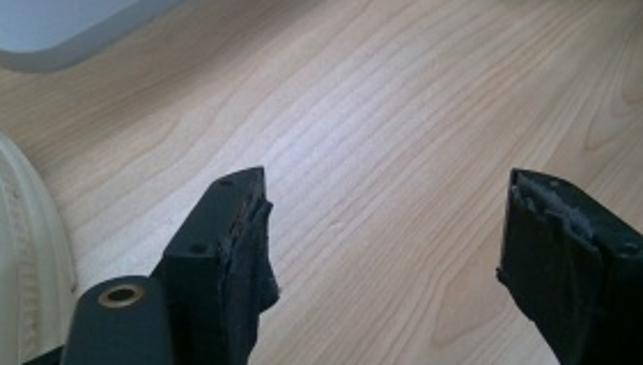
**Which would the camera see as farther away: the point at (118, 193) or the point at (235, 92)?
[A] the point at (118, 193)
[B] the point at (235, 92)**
B

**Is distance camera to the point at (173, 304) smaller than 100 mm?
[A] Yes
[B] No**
A

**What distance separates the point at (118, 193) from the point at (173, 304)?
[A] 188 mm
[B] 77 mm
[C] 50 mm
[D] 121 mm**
D

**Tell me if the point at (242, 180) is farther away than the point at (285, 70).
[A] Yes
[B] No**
B

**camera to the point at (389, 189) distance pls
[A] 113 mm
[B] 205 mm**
B

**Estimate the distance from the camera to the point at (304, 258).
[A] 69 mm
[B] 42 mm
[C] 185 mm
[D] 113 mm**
C

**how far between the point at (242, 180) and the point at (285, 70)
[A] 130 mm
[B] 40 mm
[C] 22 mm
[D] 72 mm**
A

